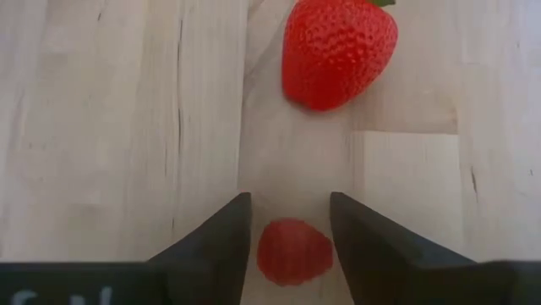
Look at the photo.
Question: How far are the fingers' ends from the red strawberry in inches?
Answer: roughly 2.2 inches

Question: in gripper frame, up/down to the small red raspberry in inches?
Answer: 0.6 inches down.

